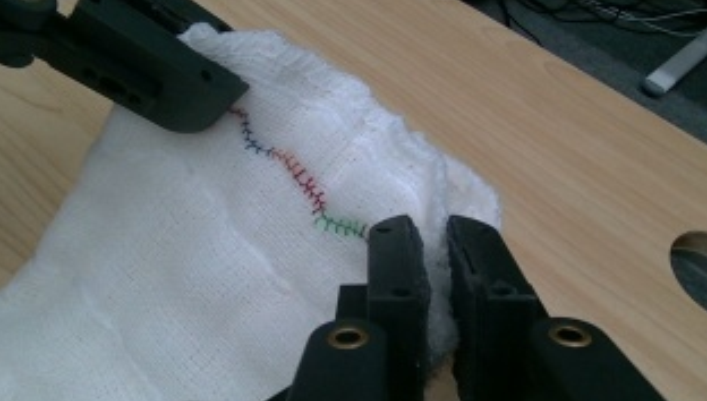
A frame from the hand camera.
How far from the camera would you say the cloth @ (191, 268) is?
4.9 inches
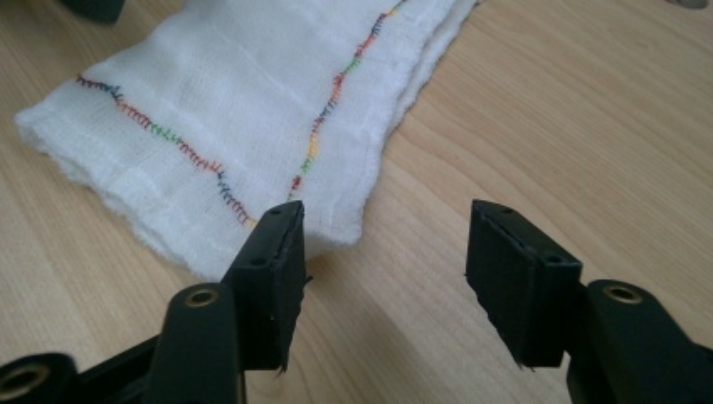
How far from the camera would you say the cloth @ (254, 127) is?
6.4 inches
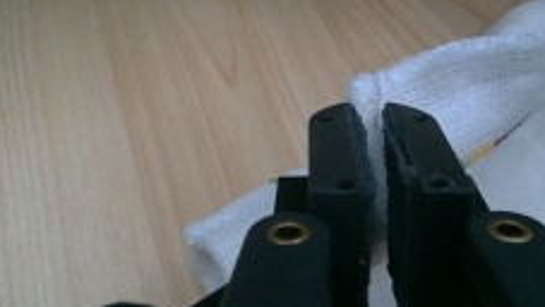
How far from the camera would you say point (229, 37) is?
8.7 inches
